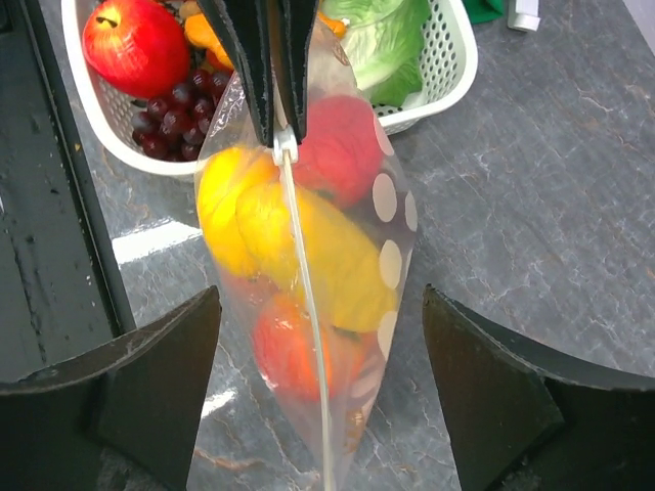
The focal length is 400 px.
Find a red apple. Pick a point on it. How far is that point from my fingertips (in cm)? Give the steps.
Where the fingertips would meet: at (320, 302), depth ≈ 14.9 cm
Red apple: at (133, 46), depth ≈ 30.8 cm
Ahead = object depth - fingertip depth = 30.8 - 14.9 = 15.9 cm
Right of the fingertips ≈ -14.7 cm
Down from the fingertips ≈ -17.6 cm
Straight-line distance = √(ahead² + right² + down²) = √(15.9² + (-14.7)² + (-17.6)²) = 27.9 cm
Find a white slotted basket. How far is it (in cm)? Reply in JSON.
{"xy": [437, 75], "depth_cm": 42.6}
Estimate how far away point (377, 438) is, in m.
0.376
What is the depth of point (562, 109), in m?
0.484
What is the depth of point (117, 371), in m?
0.077
